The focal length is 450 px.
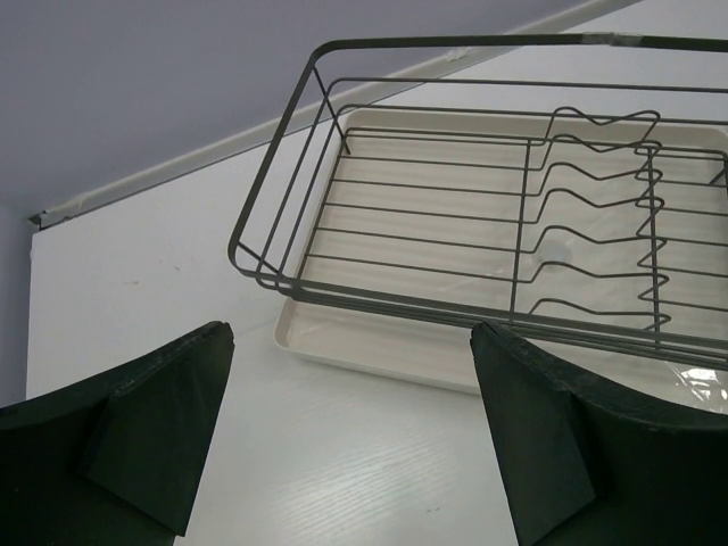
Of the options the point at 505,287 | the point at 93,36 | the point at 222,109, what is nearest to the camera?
the point at 505,287

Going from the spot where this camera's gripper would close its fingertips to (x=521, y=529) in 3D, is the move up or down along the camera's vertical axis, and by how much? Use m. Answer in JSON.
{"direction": "down", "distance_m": 0.044}

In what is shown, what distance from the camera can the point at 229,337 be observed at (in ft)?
0.488

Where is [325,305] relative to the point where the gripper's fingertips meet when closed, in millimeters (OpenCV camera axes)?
(-32, 8, 256)

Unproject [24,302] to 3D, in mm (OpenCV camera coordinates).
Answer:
(-403, 27, 517)

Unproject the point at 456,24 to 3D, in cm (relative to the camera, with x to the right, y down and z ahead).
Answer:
(11.5, -32.7, 56.6)

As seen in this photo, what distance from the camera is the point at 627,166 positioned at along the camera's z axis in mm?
423

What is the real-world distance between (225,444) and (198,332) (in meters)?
0.310

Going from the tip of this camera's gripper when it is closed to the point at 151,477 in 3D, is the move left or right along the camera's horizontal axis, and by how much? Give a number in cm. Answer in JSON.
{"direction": "left", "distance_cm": 4.1}

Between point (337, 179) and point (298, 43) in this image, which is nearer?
point (337, 179)

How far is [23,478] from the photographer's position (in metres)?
0.061

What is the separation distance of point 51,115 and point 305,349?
398mm

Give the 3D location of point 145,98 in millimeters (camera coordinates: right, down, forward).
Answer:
(-259, -211, 514)

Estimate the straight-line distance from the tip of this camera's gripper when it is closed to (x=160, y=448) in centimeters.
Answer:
6.8

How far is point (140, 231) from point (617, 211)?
1.695 ft

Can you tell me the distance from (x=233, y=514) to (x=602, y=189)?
44.1cm

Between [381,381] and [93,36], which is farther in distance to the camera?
[93,36]

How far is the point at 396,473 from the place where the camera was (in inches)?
14.38

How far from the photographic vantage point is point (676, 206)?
389 millimetres

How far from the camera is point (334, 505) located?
1.188ft

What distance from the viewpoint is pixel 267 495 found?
37.4 centimetres

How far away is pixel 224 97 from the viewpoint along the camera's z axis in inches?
21.46

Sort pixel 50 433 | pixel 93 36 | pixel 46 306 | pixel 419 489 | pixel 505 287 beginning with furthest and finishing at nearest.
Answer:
1. pixel 46 306
2. pixel 93 36
3. pixel 505 287
4. pixel 419 489
5. pixel 50 433

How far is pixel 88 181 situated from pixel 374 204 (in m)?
0.402

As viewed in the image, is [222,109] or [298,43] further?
[222,109]

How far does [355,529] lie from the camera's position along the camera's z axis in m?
0.351

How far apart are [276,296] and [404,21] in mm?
369
